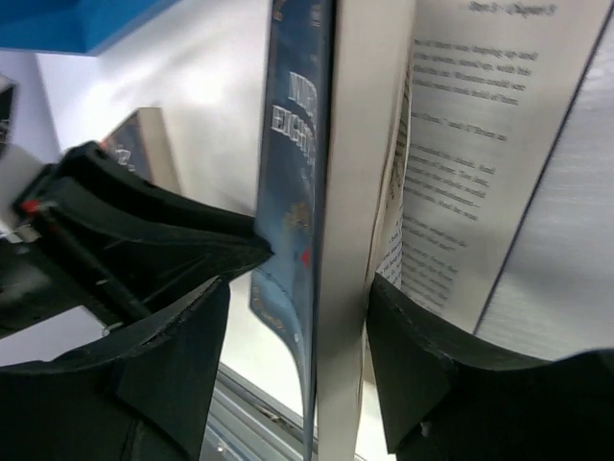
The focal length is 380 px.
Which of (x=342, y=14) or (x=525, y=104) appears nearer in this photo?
(x=342, y=14)

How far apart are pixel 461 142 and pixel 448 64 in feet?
0.10

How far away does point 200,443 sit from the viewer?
0.359ft

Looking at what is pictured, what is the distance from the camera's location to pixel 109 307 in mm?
207

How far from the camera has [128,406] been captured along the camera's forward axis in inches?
2.68

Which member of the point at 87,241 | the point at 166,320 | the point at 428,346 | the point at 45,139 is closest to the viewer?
the point at 428,346

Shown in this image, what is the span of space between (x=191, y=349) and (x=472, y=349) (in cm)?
7.0

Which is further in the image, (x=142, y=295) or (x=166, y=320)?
(x=142, y=295)

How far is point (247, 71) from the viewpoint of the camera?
0.785 ft

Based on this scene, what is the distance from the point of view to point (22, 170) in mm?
206

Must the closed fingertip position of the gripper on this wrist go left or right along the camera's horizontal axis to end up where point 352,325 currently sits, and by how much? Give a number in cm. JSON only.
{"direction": "right", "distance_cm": 2.1}

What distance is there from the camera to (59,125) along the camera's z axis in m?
0.63

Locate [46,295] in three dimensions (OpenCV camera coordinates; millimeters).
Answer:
(-149, 35, 212)

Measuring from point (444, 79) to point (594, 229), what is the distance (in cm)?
7.6

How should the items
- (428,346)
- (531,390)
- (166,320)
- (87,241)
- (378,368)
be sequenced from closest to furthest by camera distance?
1. (531,390)
2. (428,346)
3. (166,320)
4. (378,368)
5. (87,241)

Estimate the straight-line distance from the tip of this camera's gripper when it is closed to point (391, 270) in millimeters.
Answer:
54

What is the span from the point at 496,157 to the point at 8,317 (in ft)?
0.88

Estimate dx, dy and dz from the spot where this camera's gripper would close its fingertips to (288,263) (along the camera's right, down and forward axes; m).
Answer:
(-0.007, -0.001, 0.077)

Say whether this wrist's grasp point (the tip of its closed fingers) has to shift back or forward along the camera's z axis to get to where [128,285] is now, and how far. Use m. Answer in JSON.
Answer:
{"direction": "forward", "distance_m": 0.055}

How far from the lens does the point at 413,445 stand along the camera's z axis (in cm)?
7.9

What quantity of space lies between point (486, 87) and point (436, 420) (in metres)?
0.12

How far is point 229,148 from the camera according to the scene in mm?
275

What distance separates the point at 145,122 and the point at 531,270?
31.5cm

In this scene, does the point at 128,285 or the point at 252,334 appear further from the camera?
the point at 252,334

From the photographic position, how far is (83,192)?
0.636 feet

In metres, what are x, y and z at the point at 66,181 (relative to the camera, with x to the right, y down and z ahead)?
(-0.124, -0.027, 0.192)

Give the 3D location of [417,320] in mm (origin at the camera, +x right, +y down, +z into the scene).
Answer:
(27, 21, 93)
